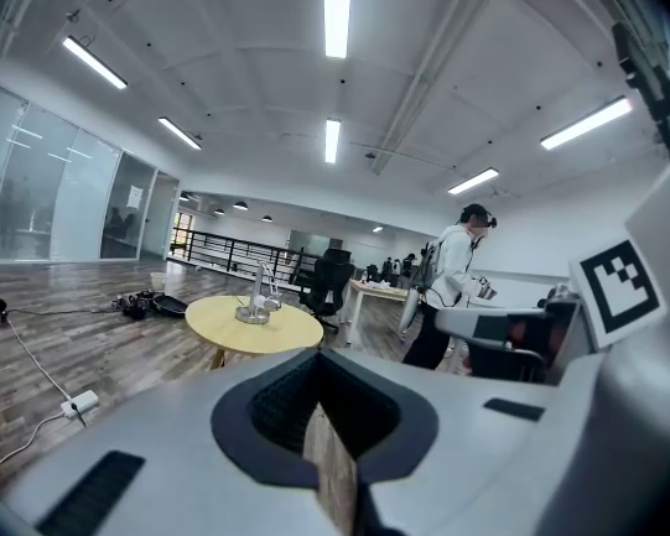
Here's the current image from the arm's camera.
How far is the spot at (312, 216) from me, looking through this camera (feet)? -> 17.9 ft
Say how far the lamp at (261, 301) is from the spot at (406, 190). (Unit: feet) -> 15.9 ft
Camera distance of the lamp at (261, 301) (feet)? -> 2.3 ft
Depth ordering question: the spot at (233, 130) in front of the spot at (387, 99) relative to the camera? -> No
